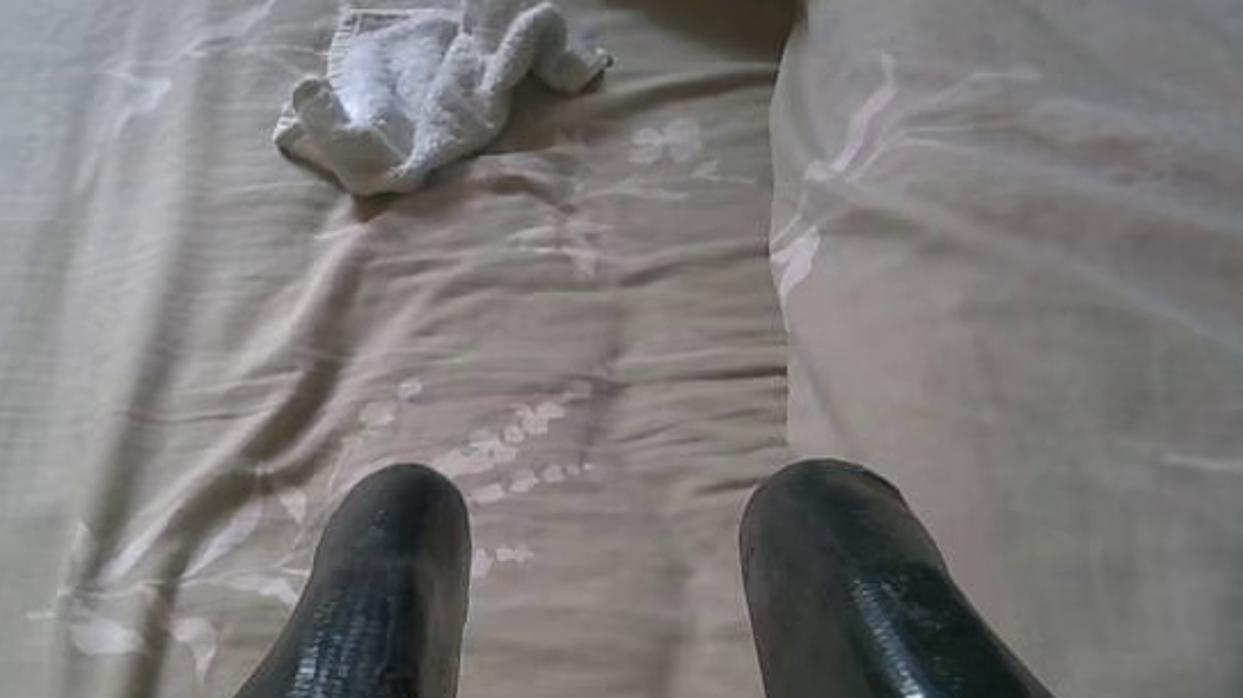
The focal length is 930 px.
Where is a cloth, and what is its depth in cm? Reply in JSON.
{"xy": [431, 83], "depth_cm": 54.8}
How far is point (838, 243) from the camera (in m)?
0.378
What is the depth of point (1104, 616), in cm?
24.0
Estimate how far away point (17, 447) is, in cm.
44.6
